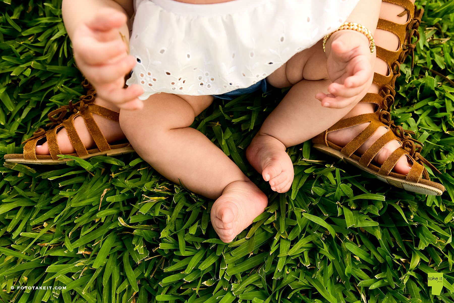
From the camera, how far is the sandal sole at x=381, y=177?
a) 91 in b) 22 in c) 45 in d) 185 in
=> b) 22 in
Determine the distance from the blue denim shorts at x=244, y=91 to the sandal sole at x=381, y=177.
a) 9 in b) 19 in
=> a) 9 in
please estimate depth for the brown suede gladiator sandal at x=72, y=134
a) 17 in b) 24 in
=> b) 24 in
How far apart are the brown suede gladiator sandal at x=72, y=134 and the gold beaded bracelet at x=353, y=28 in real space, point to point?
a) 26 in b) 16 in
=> b) 16 in
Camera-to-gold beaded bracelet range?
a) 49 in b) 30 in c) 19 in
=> c) 19 in
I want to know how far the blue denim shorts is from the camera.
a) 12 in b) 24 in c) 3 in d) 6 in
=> b) 24 in
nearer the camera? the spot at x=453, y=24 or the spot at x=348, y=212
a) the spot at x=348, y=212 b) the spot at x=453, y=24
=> a) the spot at x=348, y=212
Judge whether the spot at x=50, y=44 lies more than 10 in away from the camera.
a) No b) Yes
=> b) Yes
